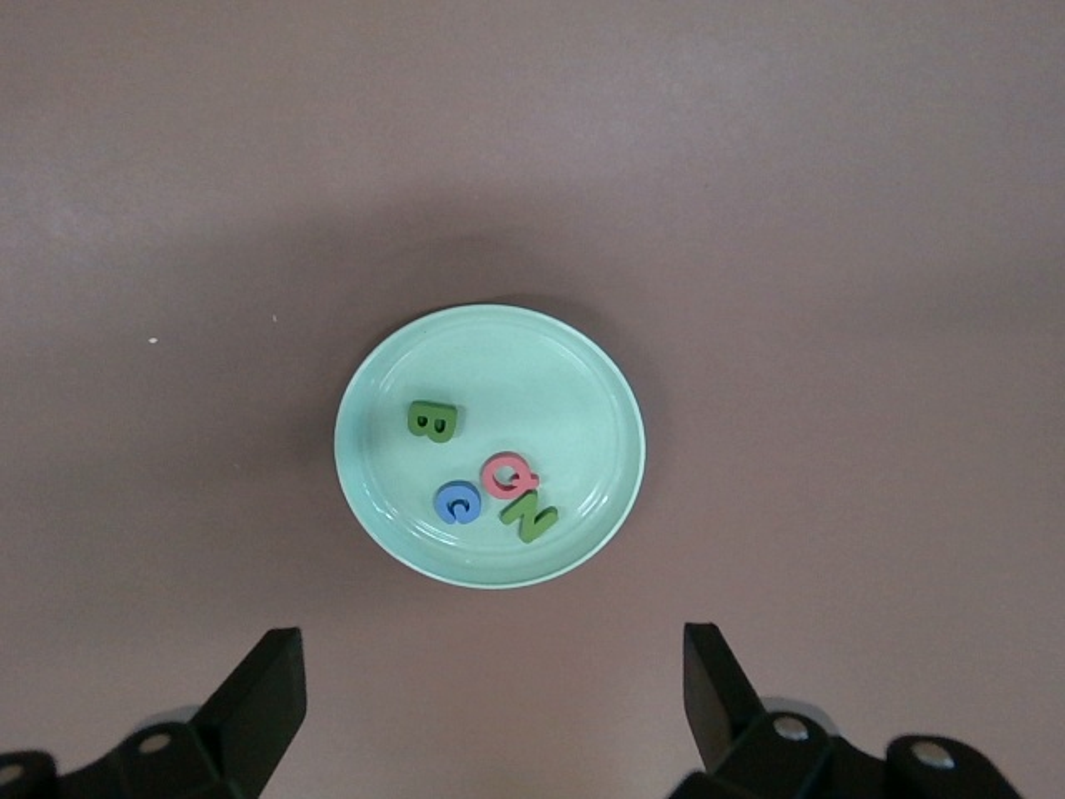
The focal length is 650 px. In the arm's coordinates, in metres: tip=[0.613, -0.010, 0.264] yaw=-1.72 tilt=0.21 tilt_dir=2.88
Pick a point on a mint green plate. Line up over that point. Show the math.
Mint green plate: at (534, 390)
Going straight down, the gripper lands at: (524, 363)
Offset right in the picture ≈ 0.007 m
Offset up in the picture ≈ -0.019 m
Picture right, in the arm's axes = (cos(yaw), sin(yaw)) = (cos(-1.72), sin(-1.72)) = (-0.149, -0.989)
Picture up, in the arm's axes = (-sin(yaw), cos(yaw)) = (0.989, -0.149)
Move = offset right × picture right + offset up × picture up = 0.007 × (-0.149, -0.989) + (-0.019) × (0.989, -0.149) = (-0.020, -0.004) m
Target = tip + move = (0.613, -0.010) + (-0.020, -0.004) = (0.593, -0.014) m
Distance to move = √((-0.020)² + (-0.004)²) = 0.02040 m
Lined up before moving (within 0.02 m)? 0.02040 ≥ 0.02, so no
